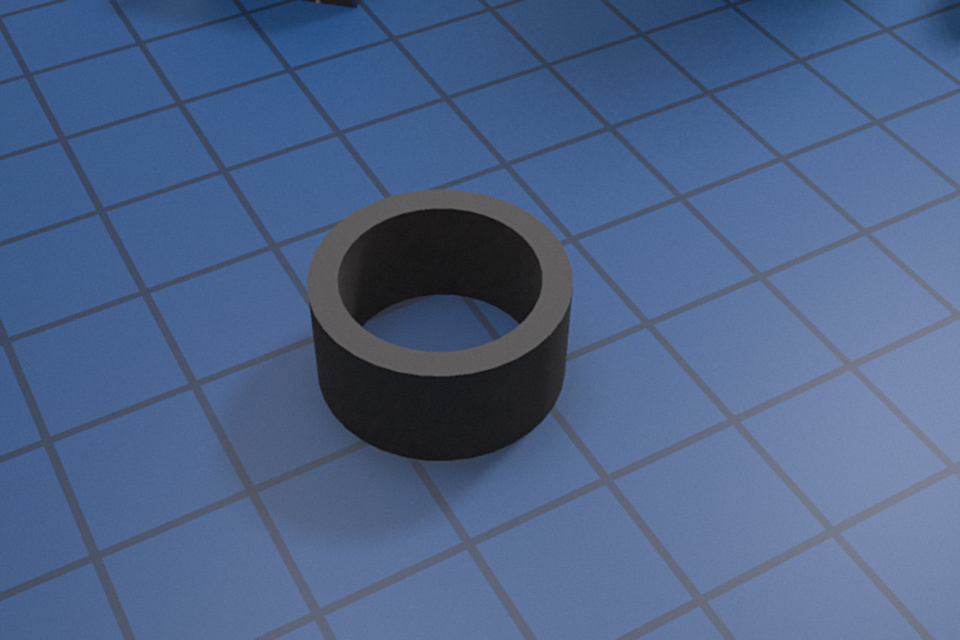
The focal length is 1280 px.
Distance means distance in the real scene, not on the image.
### What's the straight distance from the spot at <895, 605> over to the spot at <579, 67>?
0.323 meters

### What's the straight distance from the spot at <501, 290> over to the spot at <508, 336>?
0.070 meters

### What's the straight distance from the spot at <816, 197> over to the spot at <234, 462>?
0.287 meters

### Range to the spot at <234, 462>?
0.475 meters

